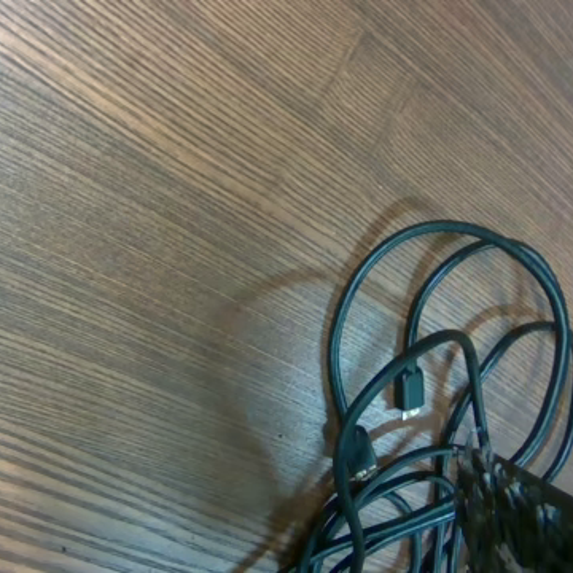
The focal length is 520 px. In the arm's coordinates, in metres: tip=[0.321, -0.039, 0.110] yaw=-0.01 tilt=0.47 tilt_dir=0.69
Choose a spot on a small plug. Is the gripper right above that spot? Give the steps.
Small plug: at (411, 376)
Where the gripper would land: (106, 323)
Error right in the picture ≈ 0.158 m
Error up in the picture ≈ -0.040 m
Picture right, in the arm's axes = (cos(yaw), sin(yaw)) = (cos(-0.01), sin(-0.01)) = (1.000, -0.010)
Picture up, in the arm's axes = (-sin(yaw), cos(yaw)) = (0.010, 1.000)
Move = error right * picture right + error up * picture up = 0.158 * (1.000, -0.010) + (-0.040) * (0.010, 1.000) = (0.158, -0.042) m
New position = tip + move = (0.321, -0.039) + (0.158, -0.042) = (0.479, -0.081) m
Length of the move = sqrt(0.158^2 + (-0.042)^2) = 0.163 m
Lined up (within 0.02 m)? 0.163 >= 0.02, so no
